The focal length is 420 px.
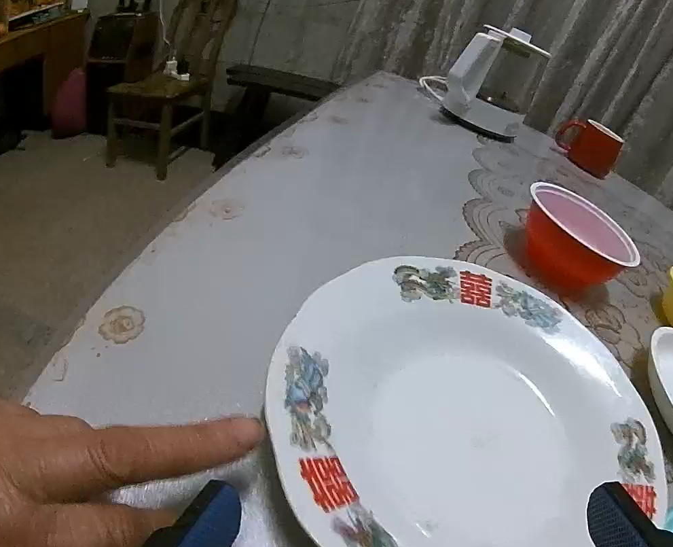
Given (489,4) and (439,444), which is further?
(489,4)

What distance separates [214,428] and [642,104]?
204.6 cm

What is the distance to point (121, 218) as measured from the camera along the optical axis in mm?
1534

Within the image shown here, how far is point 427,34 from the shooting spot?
161.7 cm

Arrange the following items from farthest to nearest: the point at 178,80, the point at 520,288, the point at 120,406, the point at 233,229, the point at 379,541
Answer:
1. the point at 178,80
2. the point at 233,229
3. the point at 520,288
4. the point at 120,406
5. the point at 379,541

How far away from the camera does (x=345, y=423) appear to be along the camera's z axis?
159 mm

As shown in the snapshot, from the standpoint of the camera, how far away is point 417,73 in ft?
5.669

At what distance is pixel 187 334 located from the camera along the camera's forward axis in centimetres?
20.6

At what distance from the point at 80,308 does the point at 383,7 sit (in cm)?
184.4

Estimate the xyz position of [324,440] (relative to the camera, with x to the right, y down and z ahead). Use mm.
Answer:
(-5, 60, 144)

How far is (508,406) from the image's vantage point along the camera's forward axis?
0.641ft

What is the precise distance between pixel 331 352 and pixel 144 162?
6.767 feet

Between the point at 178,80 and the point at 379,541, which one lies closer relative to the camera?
the point at 379,541

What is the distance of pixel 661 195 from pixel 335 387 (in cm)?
202.7

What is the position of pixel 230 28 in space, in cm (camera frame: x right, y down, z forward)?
(-59.4, -128.2, 185.5)

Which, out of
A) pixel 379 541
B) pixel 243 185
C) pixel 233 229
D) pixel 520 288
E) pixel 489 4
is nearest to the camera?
pixel 379 541

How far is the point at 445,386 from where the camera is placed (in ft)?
0.652

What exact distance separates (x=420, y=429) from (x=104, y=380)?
155mm

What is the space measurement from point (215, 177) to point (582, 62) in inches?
69.99

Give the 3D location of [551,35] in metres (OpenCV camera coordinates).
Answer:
(0.817, -1.064, 1.393)

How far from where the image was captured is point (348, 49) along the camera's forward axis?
1729mm

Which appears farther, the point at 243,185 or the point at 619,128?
the point at 619,128

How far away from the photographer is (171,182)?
1.792 metres
